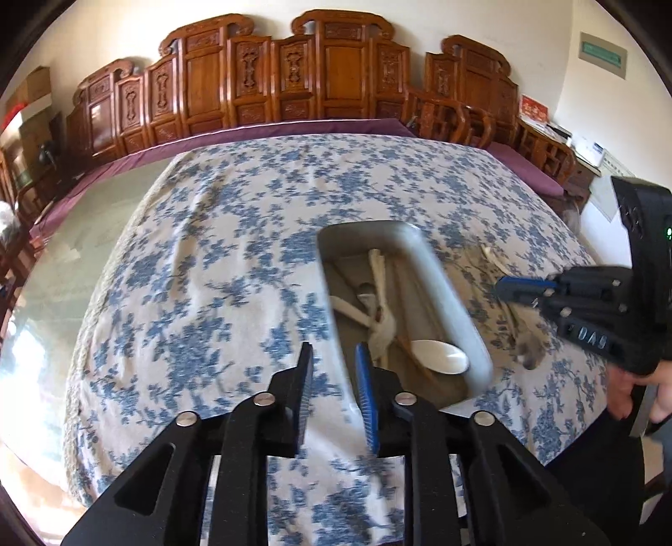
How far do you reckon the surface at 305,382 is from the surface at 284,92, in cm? 134.7 cm
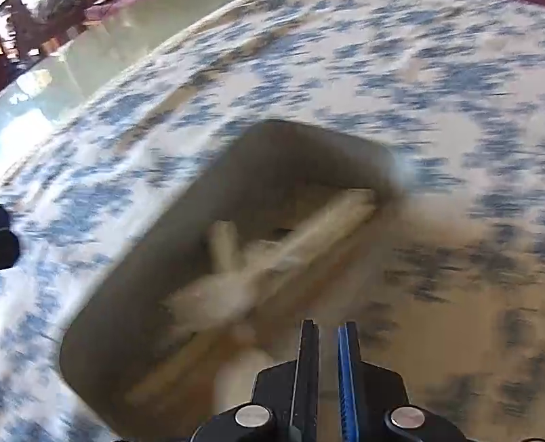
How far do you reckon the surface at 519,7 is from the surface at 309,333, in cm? 61.0 cm
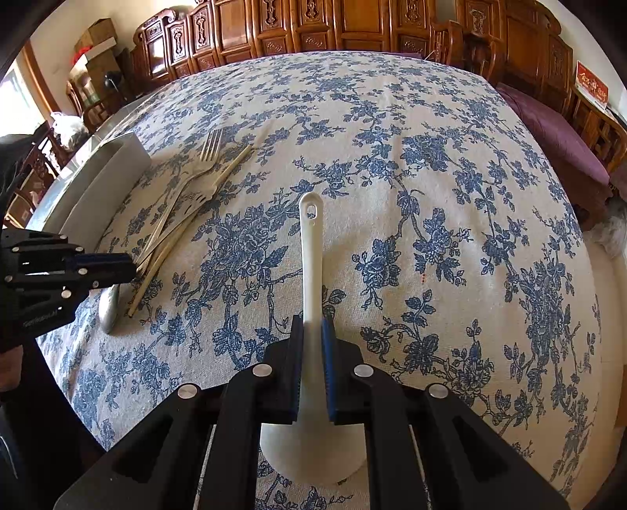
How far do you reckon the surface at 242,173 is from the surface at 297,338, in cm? 16.6 cm
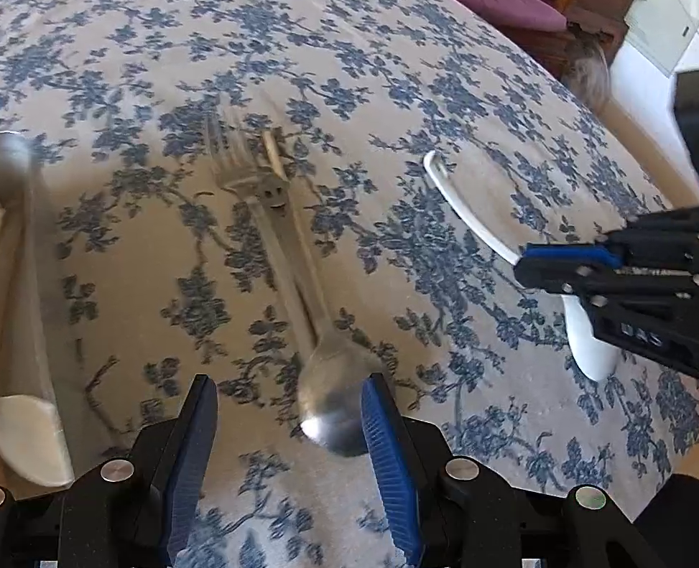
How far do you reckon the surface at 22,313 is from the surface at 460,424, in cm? 22.3 cm
